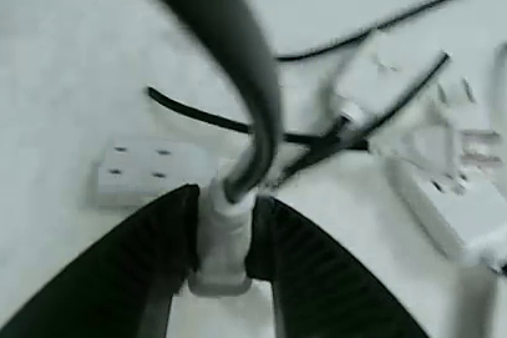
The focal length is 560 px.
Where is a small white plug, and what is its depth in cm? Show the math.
Location: (226, 221)
Edge pixels: (197, 235), (249, 242)
Size in the image = √((249 - 197)² + (242 - 235)²) = 52 px
Physical size ≈ 1.2 cm
Depth = focal length × physical size / size in the image = 560 × 1.2 / 52 = 12.9 cm
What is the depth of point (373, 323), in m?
0.089
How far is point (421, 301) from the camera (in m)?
0.236
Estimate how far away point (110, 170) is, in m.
0.288
